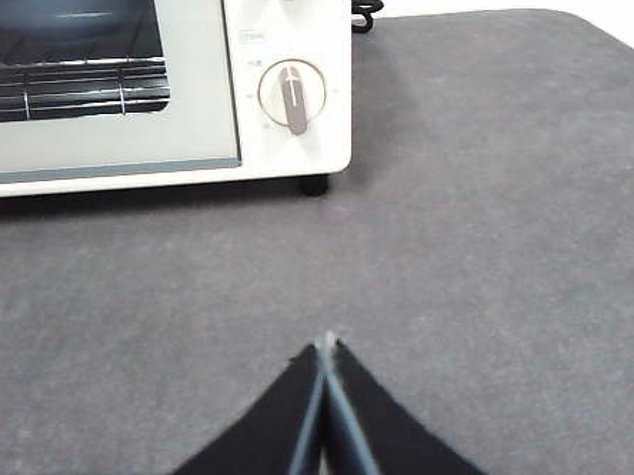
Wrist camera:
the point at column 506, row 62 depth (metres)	0.615
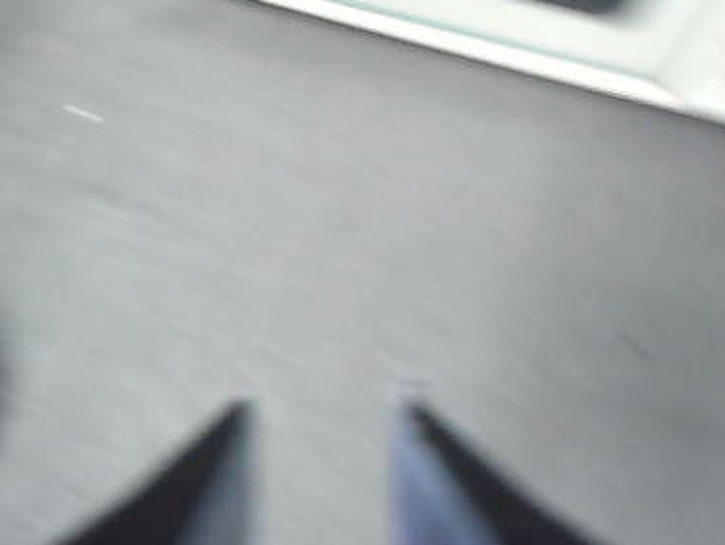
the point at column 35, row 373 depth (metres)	0.392
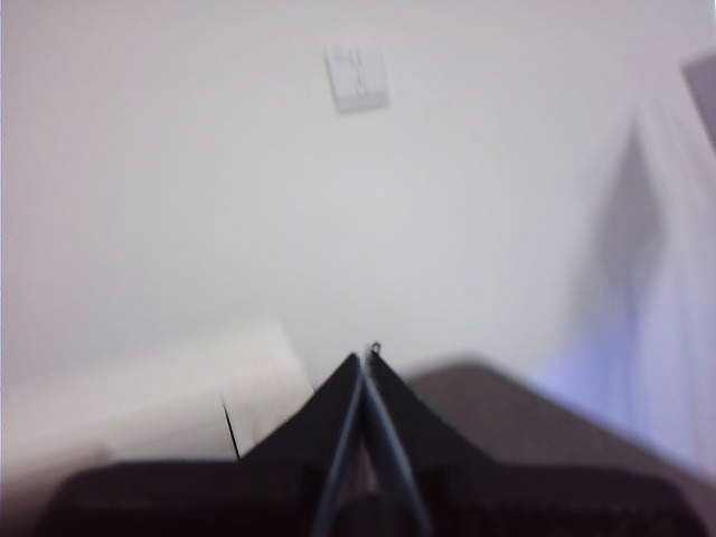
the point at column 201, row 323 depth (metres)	0.739
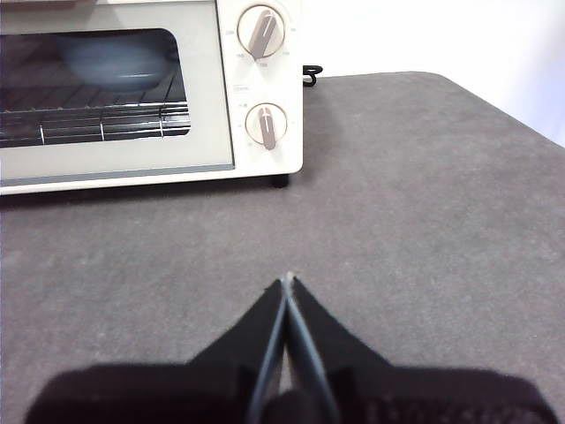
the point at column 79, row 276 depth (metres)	0.303
